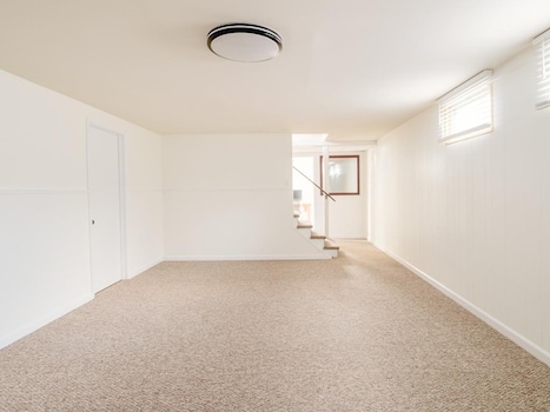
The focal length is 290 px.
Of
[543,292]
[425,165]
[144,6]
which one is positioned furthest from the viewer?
[425,165]

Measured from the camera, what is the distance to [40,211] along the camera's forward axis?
115 inches

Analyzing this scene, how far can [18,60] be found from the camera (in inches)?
91.6

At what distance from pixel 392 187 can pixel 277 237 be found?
227 cm

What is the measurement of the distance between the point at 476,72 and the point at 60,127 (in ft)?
13.2

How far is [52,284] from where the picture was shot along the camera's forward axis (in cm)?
305

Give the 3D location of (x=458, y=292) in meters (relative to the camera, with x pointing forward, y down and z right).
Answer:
(3.00, 0.92, 1.97)

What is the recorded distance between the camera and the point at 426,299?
3.16 meters

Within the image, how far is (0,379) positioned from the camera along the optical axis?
83.6 inches

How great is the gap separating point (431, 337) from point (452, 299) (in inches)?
39.2

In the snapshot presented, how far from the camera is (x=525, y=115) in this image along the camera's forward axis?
1971mm

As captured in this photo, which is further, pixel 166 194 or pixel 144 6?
pixel 166 194

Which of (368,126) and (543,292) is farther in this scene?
(368,126)

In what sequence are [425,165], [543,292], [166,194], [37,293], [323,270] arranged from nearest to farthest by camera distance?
[543,292], [37,293], [425,165], [323,270], [166,194]

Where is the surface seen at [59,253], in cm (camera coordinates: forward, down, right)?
(313, 46, -211)

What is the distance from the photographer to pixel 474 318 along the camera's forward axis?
2633 millimetres

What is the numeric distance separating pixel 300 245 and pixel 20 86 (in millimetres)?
4133

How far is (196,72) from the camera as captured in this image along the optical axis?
247 cm

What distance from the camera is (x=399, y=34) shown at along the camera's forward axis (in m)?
1.76

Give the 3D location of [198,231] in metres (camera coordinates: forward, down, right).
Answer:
(5.45, 0.44, -1.34)

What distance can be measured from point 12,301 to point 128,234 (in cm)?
182

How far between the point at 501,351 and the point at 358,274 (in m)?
2.18

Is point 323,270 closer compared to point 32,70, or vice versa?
point 32,70
